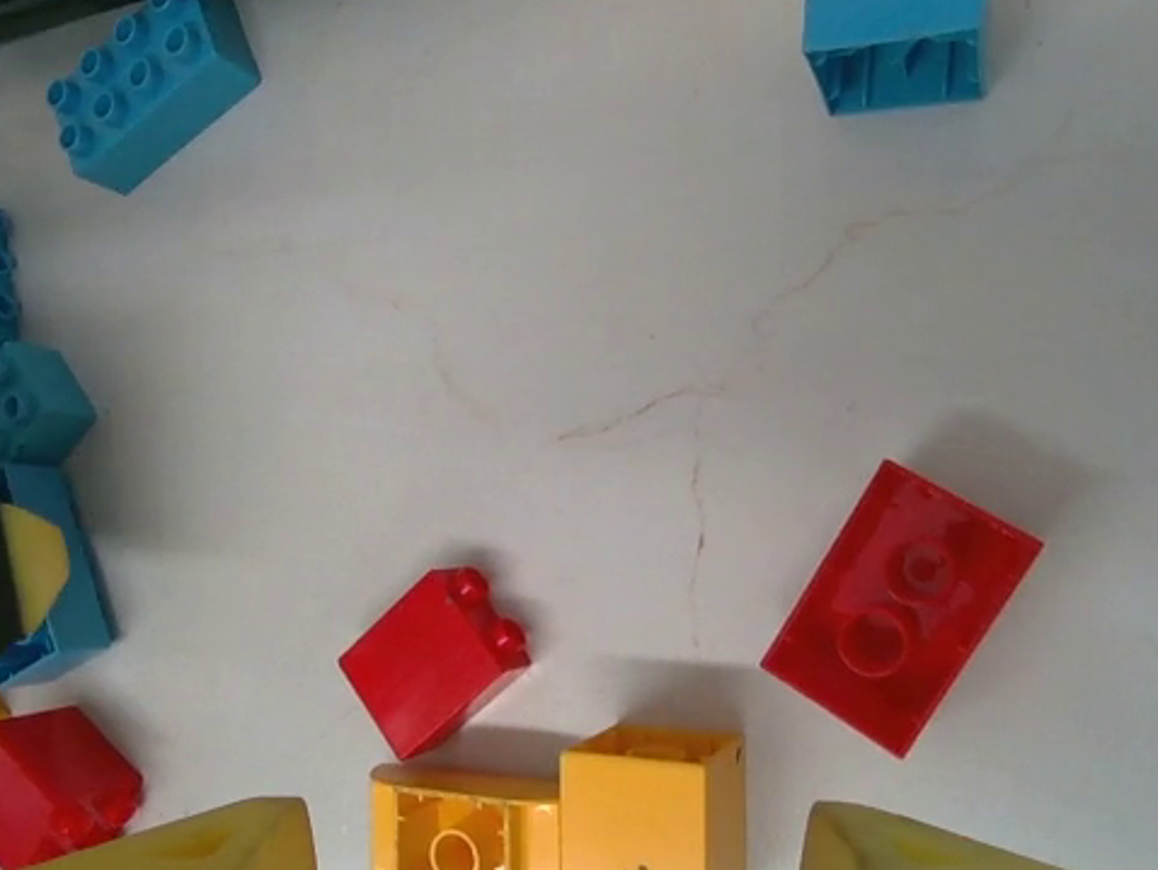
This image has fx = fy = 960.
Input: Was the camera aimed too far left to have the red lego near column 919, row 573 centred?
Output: Yes.
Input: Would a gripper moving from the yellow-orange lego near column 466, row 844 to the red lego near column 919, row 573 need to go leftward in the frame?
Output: No.
